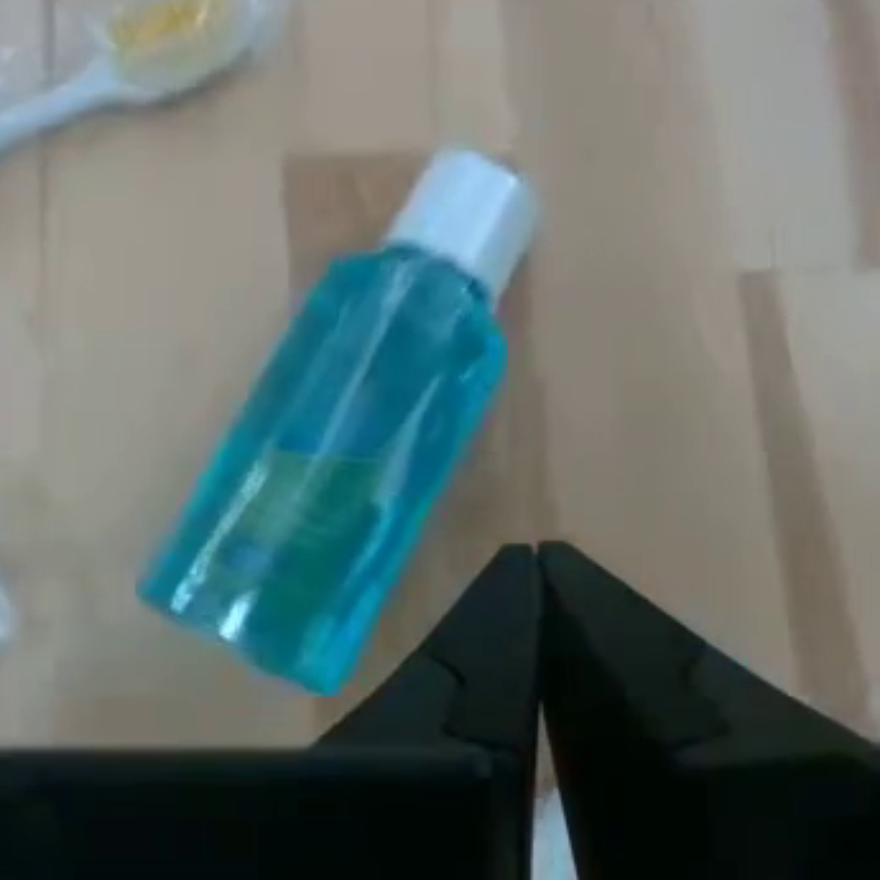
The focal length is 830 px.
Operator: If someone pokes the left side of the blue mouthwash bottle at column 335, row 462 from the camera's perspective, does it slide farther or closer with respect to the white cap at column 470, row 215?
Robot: Closer
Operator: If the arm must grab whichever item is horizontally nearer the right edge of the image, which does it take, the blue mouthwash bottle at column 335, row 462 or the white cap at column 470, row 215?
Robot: The white cap
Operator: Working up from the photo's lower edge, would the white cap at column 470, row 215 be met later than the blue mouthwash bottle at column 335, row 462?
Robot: Yes
